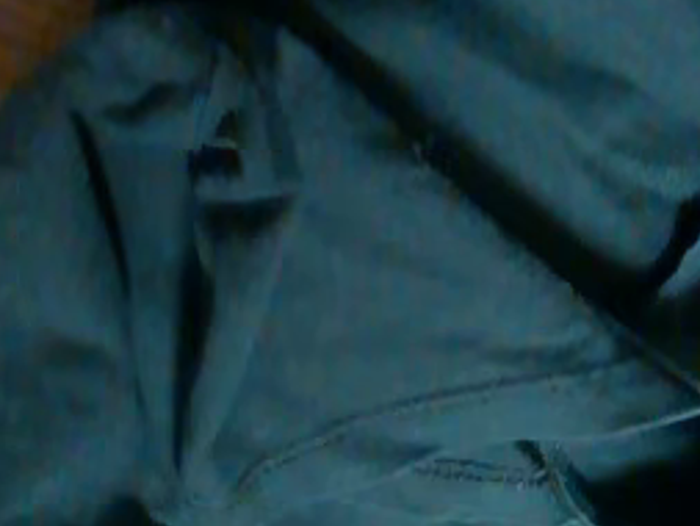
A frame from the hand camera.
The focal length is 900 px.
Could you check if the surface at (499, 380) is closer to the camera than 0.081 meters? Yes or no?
no
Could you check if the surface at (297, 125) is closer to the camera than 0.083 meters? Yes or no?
no
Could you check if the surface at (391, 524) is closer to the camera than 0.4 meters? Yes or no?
yes
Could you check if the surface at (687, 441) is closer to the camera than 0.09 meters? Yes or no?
no
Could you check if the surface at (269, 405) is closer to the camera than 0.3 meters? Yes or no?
yes
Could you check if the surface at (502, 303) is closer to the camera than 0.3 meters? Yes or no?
yes
